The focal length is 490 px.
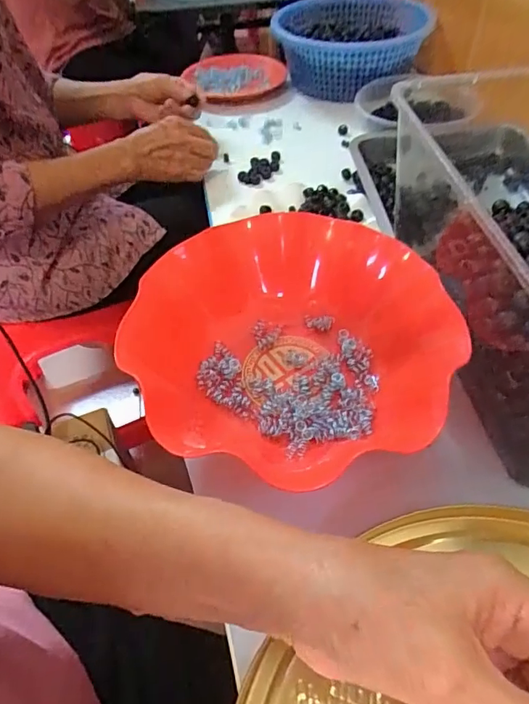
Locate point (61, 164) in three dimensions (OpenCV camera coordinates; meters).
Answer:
(-0.247, -0.228, 0.588)

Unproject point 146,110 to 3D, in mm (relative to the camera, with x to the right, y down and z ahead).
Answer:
(-187, -384, 769)

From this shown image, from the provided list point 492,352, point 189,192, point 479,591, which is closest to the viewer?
point 479,591

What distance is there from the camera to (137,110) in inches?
30.39

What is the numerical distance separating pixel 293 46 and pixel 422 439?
2.507 ft

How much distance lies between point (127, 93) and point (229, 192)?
248mm

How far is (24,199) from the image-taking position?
1.914 feet

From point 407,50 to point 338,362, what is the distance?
65.7 centimetres

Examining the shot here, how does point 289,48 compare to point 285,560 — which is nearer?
point 285,560

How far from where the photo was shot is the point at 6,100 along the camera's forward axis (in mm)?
631

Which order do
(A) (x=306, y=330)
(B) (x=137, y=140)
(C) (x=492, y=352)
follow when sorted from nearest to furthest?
(C) (x=492, y=352) < (A) (x=306, y=330) < (B) (x=137, y=140)

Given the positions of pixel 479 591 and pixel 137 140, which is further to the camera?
pixel 137 140

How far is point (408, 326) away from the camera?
1.179 ft

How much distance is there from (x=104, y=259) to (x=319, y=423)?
19.64 inches

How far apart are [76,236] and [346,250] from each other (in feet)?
1.511

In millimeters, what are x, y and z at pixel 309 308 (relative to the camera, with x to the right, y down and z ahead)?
(38, -37, 407)

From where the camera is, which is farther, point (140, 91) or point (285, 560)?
point (140, 91)

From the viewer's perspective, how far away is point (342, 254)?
1.321ft

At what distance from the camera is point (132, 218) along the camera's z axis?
73.4 centimetres

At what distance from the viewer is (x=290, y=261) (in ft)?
1.355

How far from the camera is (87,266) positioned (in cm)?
70.9

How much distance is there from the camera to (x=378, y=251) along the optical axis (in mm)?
387

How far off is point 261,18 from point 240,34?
0.174 m
